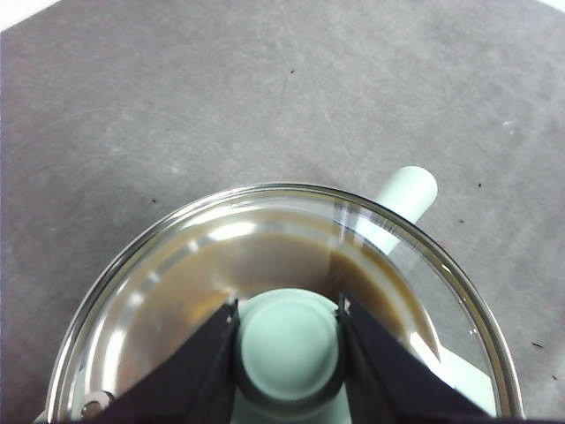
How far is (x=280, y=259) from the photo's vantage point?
0.542 feet

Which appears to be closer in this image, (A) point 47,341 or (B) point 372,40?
(A) point 47,341

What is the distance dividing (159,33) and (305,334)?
477mm

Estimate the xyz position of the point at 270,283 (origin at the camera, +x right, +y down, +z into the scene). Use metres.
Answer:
(-0.008, 0.029, 0.164)

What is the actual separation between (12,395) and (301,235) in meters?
0.263

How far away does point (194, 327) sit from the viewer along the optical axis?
0.154 meters

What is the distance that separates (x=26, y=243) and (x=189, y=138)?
0.565 ft

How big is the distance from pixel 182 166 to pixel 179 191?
28 mm

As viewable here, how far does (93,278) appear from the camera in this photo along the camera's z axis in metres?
0.330

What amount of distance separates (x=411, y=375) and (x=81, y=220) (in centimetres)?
34.7

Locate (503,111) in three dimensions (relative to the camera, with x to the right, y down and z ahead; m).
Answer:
(0.251, -0.118, 0.472)

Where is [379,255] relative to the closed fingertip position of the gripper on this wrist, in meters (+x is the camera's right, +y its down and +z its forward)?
(0.036, -0.012, 0.041)

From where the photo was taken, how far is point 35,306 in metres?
0.316

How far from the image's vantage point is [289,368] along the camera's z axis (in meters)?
0.101

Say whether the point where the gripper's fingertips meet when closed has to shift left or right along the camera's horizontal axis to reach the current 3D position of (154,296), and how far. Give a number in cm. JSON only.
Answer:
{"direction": "left", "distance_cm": 5.2}

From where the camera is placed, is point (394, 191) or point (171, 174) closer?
point (394, 191)

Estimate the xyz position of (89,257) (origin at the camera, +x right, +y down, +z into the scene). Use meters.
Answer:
(-0.168, 0.038, 0.339)

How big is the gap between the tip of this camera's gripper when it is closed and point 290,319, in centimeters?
1.7

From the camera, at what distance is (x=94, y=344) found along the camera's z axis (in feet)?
0.466

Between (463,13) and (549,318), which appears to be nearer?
(549,318)

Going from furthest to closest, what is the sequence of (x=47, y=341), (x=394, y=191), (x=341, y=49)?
(x=341, y=49), (x=47, y=341), (x=394, y=191)

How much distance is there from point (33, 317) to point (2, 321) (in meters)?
0.023

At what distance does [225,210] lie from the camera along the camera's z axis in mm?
166

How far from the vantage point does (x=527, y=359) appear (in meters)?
0.332

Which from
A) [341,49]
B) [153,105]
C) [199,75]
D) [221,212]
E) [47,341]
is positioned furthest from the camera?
[341,49]

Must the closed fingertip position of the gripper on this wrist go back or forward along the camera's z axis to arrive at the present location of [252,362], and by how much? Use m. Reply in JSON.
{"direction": "back", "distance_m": 0.022}

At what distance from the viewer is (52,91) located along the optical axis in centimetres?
42.3
